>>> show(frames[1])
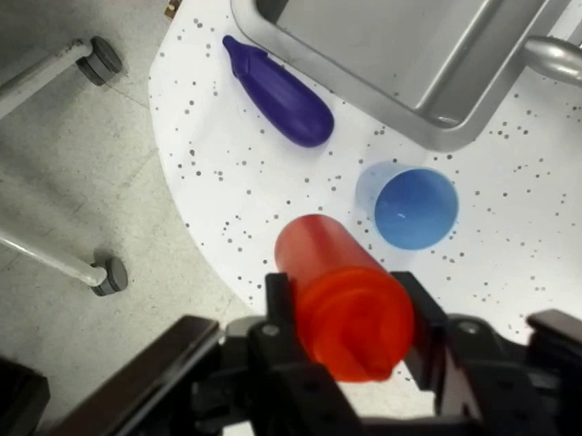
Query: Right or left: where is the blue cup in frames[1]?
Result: Right
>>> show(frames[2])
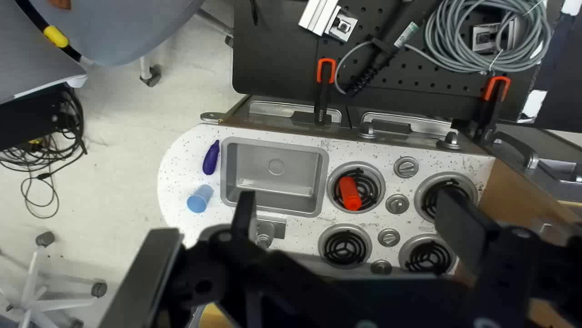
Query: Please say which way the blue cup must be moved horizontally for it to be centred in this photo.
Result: Right
